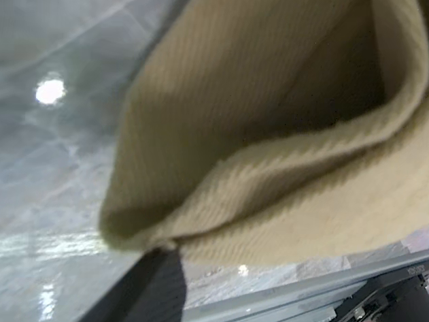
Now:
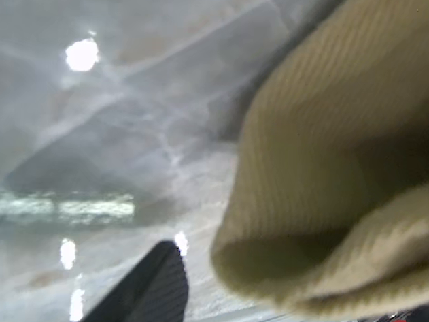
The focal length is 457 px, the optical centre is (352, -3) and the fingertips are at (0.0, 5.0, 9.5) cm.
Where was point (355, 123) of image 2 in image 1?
[227, 107]
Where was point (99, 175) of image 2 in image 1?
[1, 165]
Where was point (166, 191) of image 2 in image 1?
[71, 180]
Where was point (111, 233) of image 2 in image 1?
[25, 222]
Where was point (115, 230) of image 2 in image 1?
[28, 219]
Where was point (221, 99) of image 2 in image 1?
[101, 94]
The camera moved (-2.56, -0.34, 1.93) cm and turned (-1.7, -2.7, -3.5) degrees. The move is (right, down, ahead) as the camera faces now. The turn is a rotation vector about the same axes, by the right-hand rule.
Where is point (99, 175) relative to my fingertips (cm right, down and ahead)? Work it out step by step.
In image 1: (1, 165)
Lens distortion: small
Corrected for the turn = (1, 165) rotated by (1.7, 2.7, 3.5) degrees = (29, 124)
Parallax in x = 29 - 99 = -70 px
Pixels from centre = 29 - 352 = -323 px
Depth = (focal length * move right - pixels from centre * move ahead) / parallax = (457 * (-2.56) - (-323) * 1.93) / (-70) = (-1169.92 - (-623.39)) / (-70) = -546.53 / (-70) = 7.8 cm
Right of the camera = (x - centre x) * depth / focal length = (99 - 352) * 7.8 / 457 = -4.3 cm
Down from the camera = (y - centre y) * depth / focal length = (175 - (-3)) * 7.8 / 457 = 3.0 cm
Offset = (right, down, depth) - fingertips = (-4.3, 3.0, 7.8) - (0.0, 5.0, 9.5) = (-4.3, -2.0, -1.7) cm
Would closing now pinch that exact spot? no
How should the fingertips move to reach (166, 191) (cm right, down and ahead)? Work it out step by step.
In image 1: (71, 180)
Lens distortion: small
Corrected for the turn = (71, 180) rotated by (1.7, 2.7, 3.5) degrees = (93, 144)
Parallax in x = 93 - 166 = -73 px
Pixels from centre = 93 - 352 = -259 px
Depth = (focal length * move right - pixels from centre * move ahead) / parallax = (457 * (-2.56) - (-259) * 1.93) / (-73) = (-1169.92 - (-499.87)) / (-73) = -670.05 / (-73) = 9.2 cm
Right of the camera ~ -3.7 cm
Down from the camera ~ 3.6 cm
Offset = (right, down, depth) - fingertips = (-3.7, 3.6, 9.2) - (0.0, 5.0, 9.5) = (-3.7, -1.4, -0.3) cm
Would closing now pinch that exact spot? maybe
